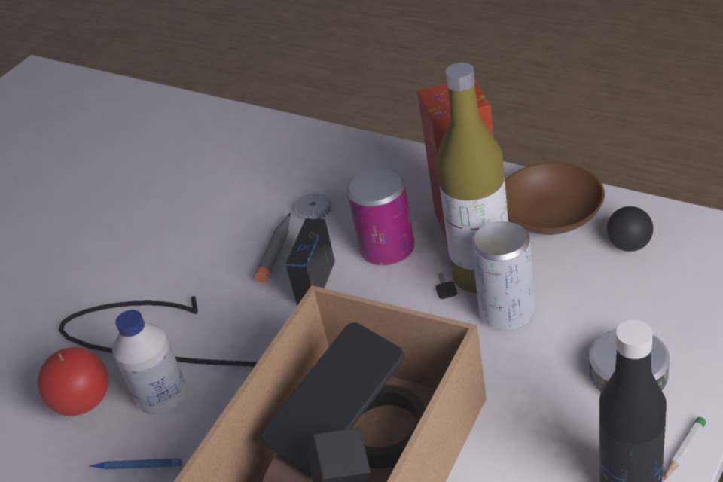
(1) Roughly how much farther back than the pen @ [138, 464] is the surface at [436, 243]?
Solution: 0.21 m behind.
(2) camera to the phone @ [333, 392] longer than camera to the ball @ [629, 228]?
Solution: no
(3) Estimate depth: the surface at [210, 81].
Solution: Roughly 3.34 m from the viewpoint.
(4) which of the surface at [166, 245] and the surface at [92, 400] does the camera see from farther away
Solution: It would be the surface at [166, 245].
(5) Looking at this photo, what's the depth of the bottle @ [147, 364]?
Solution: Approximately 1.14 m.
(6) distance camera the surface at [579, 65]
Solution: Roughly 3.07 m from the viewpoint.
